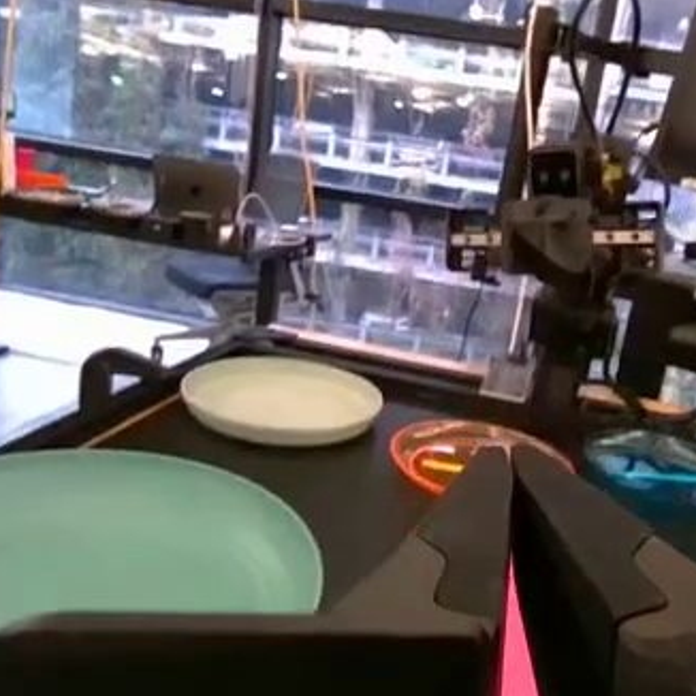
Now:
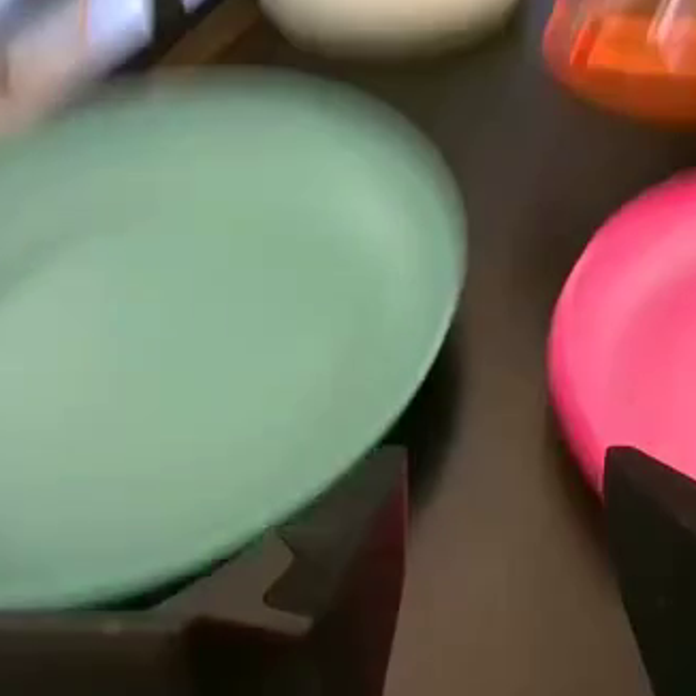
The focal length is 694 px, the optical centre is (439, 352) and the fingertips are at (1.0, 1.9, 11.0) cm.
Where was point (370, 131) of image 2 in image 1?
[255, 490]
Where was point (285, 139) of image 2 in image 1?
[183, 490]
